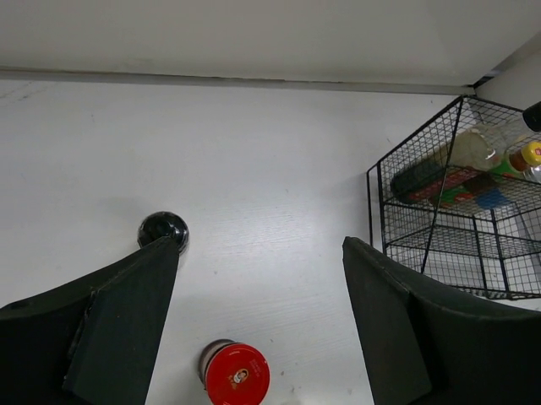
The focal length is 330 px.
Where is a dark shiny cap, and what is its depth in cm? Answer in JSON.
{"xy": [161, 224], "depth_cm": 36.7}
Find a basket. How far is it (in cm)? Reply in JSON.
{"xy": [483, 252], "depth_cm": 64.8}
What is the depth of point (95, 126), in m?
0.512
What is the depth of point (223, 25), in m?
0.507
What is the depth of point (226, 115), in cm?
58.4
